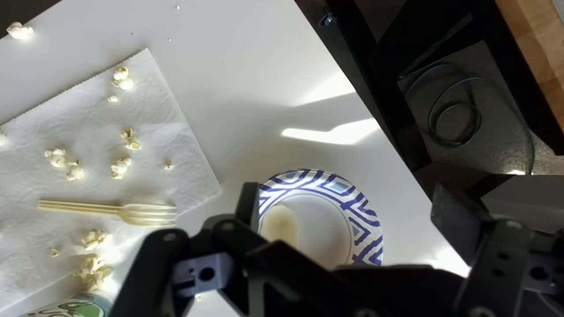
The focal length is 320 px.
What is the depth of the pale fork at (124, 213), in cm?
34.8
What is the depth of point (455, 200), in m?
0.140
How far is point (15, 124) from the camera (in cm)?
35.7
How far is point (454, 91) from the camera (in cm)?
108.3
